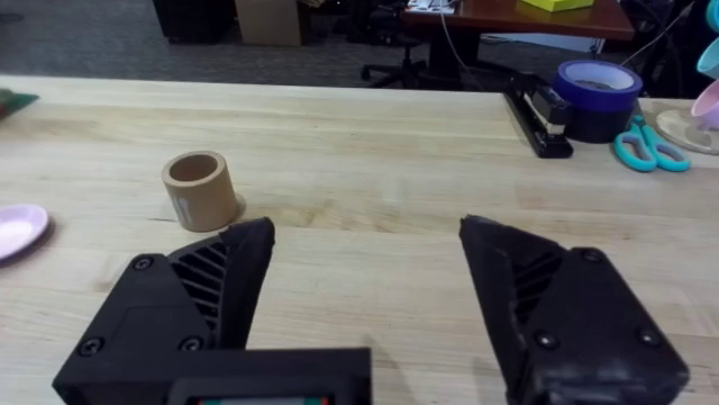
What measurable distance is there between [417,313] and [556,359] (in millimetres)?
232

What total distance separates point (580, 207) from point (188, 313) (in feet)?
1.355

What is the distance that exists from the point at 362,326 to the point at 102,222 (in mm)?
288

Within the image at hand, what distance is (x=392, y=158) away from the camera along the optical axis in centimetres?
49.7

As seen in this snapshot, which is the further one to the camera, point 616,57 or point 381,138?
point 616,57

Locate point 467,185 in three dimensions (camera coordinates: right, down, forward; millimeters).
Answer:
(115, -13, 456)

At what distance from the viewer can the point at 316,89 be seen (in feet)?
2.096

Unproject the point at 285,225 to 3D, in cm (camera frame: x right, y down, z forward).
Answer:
(-7.8, 2.9, 40.8)

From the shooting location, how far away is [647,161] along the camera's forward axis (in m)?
0.477

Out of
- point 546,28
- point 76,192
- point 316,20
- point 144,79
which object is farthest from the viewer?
point 316,20

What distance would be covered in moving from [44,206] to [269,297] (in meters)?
0.282

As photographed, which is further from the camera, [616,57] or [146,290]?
[616,57]

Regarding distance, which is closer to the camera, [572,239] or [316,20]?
[572,239]

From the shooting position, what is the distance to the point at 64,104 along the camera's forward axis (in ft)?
1.994

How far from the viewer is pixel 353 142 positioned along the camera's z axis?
1.718 feet

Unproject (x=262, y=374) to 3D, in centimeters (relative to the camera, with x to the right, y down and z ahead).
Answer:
(-2.3, 4.1, 9.4)

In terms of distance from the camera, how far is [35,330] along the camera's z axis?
32.1 cm

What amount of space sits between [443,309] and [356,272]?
8.0 centimetres

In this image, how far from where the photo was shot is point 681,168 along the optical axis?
46.8 centimetres

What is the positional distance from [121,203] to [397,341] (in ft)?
1.069

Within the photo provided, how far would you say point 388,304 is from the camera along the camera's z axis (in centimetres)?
33.7

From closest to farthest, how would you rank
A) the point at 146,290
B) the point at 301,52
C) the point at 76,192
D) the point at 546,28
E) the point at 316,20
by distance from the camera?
1. the point at 146,290
2. the point at 76,192
3. the point at 546,28
4. the point at 301,52
5. the point at 316,20

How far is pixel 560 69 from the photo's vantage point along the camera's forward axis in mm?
531
